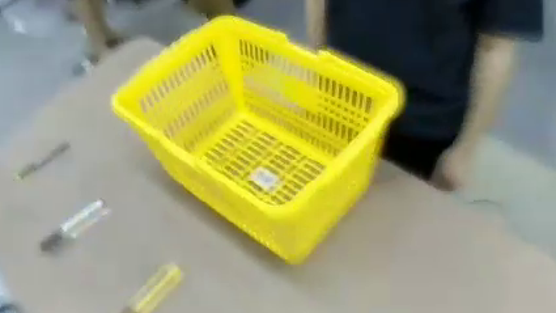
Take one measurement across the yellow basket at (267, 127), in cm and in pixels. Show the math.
Real size: about 37.3 cm
Opposite edges: (169, 47), (366, 189)
Size in pixels = sqrt((366 - 169)^2 + (189 - 47)^2) = 243 px
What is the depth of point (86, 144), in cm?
91.3
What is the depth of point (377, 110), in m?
0.62
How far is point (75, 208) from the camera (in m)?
0.82
